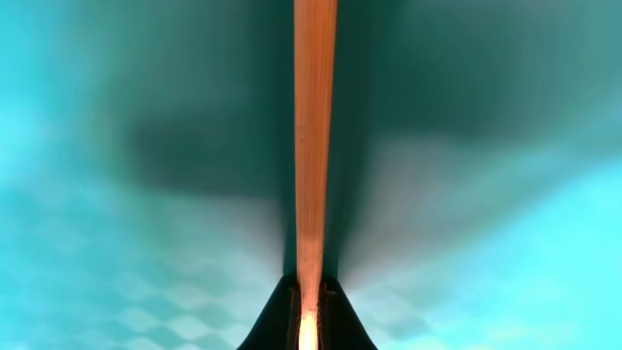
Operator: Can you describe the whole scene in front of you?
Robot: A slim orange-brown stick runs from the top of the view down to my dark gripper fingers, which meet at the bottom edge. Behind it is a blurry turquoise background with large, darker shadowy areas. A pale diamond pattern shows faintly in the lower part.
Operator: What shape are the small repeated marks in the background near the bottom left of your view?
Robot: Diamonds
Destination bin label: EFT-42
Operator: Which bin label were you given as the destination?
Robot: The destination bin label is EFT-42.
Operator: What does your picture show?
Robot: It shows a thin orange-brown stick at my dark gripper fingertips, against a blurry turquoise background with a faint diamond pattern.
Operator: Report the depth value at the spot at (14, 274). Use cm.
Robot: 10.4 cm.
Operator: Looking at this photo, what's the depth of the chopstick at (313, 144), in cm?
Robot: 7.2 cm.
